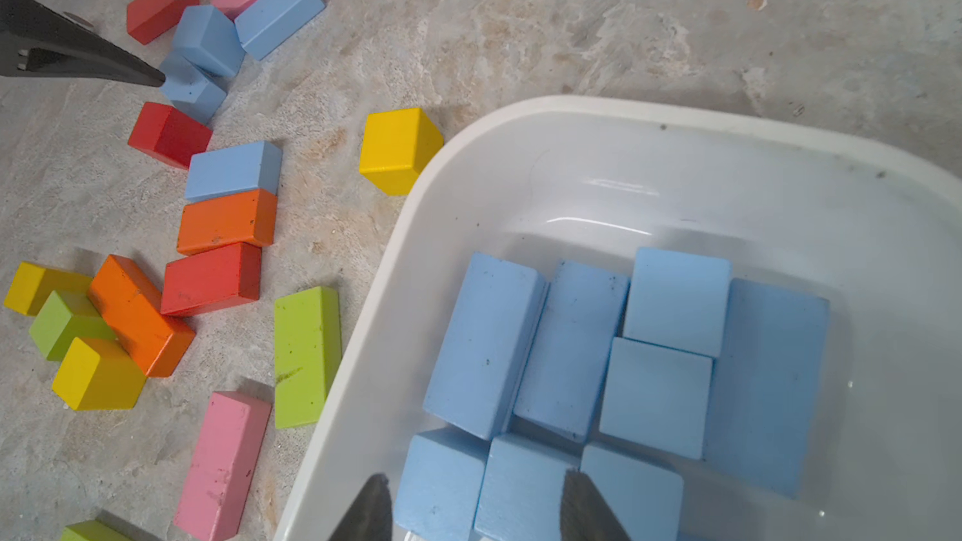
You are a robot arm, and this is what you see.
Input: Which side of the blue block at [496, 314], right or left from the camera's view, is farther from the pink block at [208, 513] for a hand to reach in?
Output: right
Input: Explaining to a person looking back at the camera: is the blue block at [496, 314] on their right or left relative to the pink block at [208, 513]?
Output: left
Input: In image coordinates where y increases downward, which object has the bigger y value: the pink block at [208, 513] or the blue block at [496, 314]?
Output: the pink block
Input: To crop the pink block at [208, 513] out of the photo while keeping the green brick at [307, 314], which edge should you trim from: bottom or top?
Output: bottom
